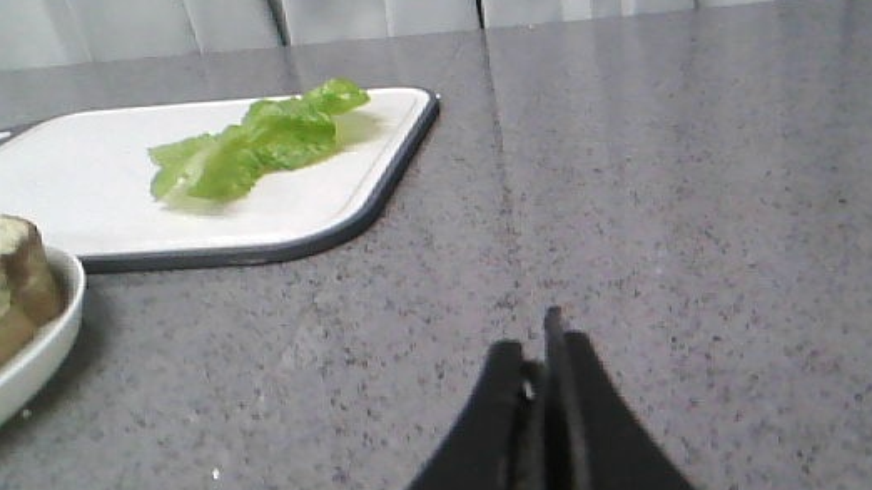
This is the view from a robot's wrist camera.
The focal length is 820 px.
left or right the plate at pixel [20, 378]	Left.
the lettuce at pixel [291, 132] distance from fingertips	16 inches.
lateral gap to the bread at pixel [27, 295]	Left by 8 inches.
gripper advance to level with the bread at pixel [27, 295]	8 inches.
